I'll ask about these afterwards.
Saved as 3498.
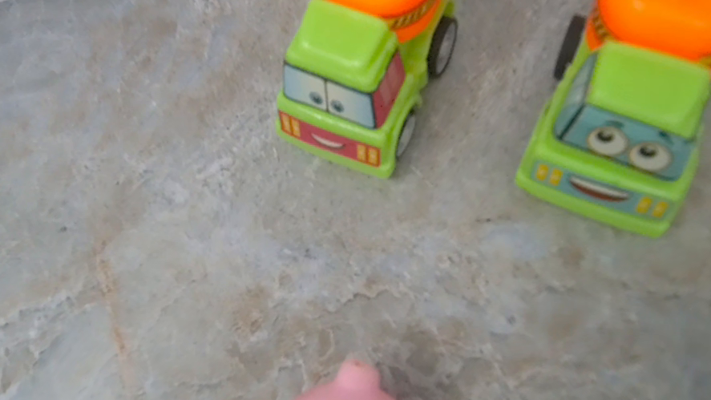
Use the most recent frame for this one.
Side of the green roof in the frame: right.
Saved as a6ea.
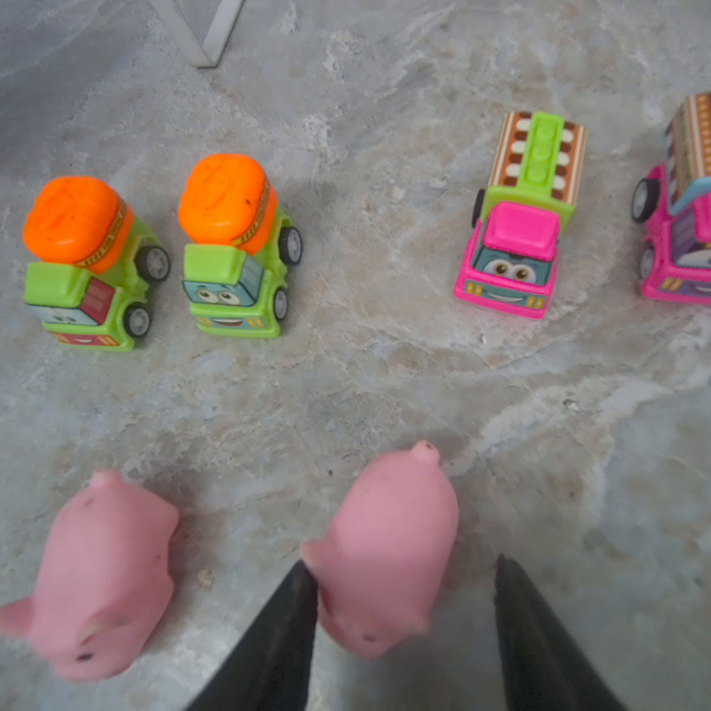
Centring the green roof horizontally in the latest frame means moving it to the right.
